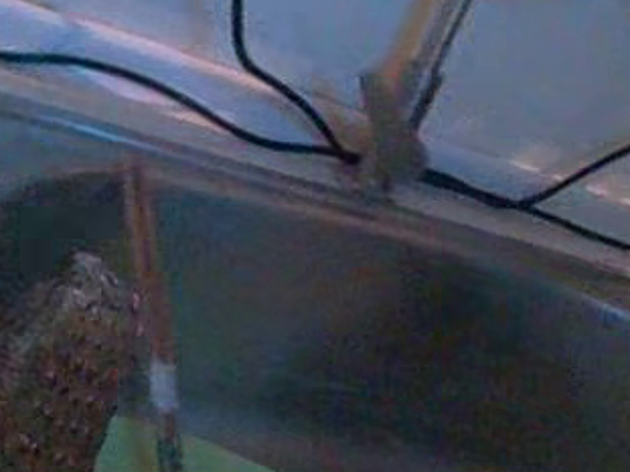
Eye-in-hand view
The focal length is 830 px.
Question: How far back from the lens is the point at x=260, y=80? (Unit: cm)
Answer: 48.5 cm

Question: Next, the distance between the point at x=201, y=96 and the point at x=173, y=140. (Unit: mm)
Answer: 48 mm

